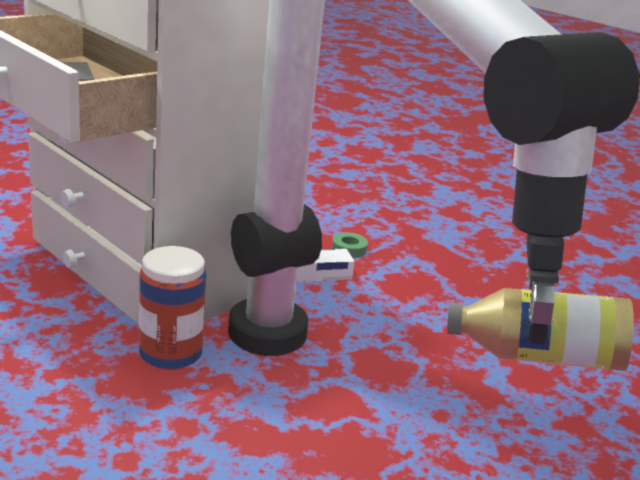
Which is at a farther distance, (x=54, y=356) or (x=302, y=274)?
(x=302, y=274)

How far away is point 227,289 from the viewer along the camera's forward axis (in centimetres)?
129.2

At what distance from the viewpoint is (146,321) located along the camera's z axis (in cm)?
113.6

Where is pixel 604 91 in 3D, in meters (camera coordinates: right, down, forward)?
(0.232, -0.121, 0.703)

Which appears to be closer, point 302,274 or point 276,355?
point 276,355

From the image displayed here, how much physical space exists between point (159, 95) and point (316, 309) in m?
0.442

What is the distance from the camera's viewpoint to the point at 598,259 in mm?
1614

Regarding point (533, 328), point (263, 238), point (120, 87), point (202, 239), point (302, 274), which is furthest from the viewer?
point (302, 274)

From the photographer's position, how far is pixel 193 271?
3.644 ft

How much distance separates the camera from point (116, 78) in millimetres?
1039

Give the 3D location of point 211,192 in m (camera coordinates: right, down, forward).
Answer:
(-0.150, -0.066, 1.192)

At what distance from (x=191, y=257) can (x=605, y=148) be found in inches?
55.88

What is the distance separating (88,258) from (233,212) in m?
0.243

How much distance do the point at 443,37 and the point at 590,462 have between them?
2322 mm

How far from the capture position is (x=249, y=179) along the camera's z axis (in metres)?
1.233

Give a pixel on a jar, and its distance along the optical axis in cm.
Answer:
(171, 307), 111.4 cm

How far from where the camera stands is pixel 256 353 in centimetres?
121.3

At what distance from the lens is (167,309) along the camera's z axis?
1.115 meters
